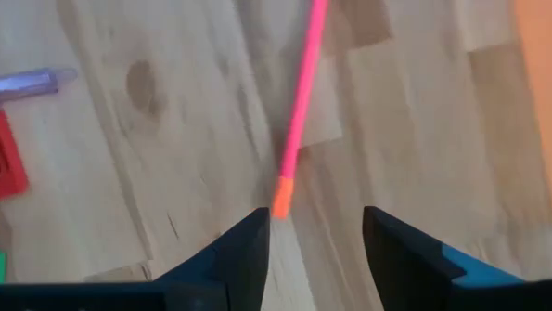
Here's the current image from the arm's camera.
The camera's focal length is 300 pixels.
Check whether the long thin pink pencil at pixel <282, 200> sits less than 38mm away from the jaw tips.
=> no
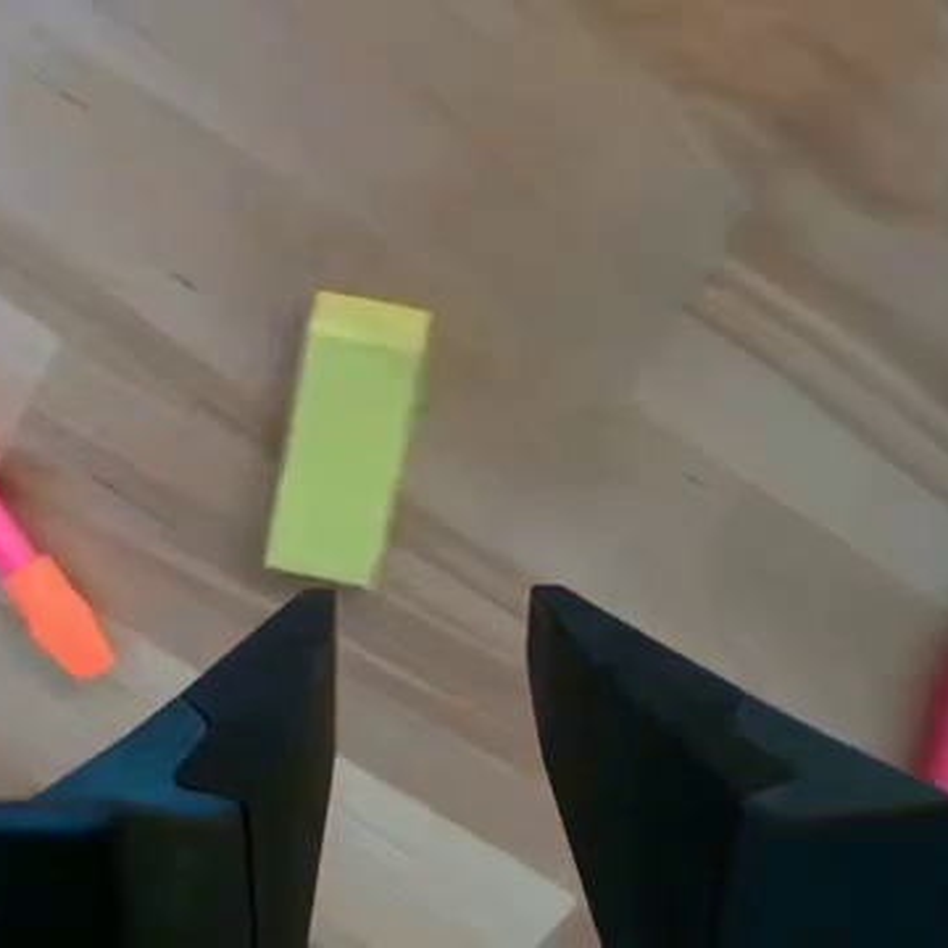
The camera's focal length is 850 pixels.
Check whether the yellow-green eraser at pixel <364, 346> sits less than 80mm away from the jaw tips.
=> yes
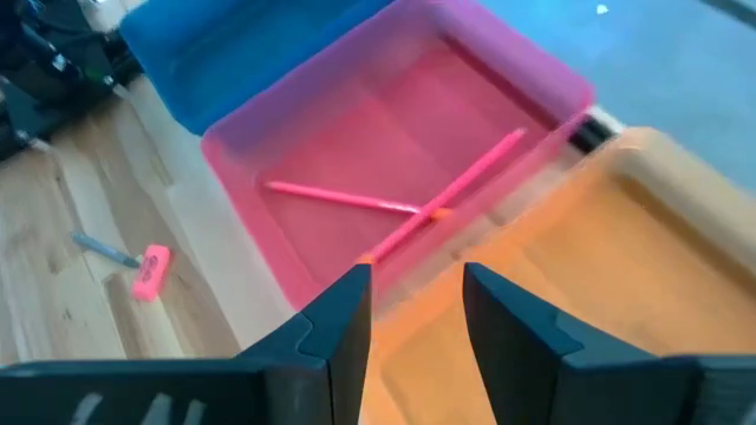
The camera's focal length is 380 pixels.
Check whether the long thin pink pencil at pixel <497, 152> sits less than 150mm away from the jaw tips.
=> no
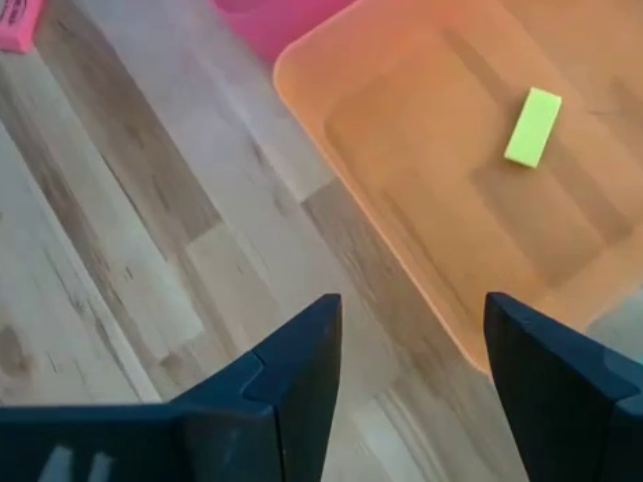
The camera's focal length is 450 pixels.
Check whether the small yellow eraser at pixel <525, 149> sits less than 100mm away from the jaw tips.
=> no
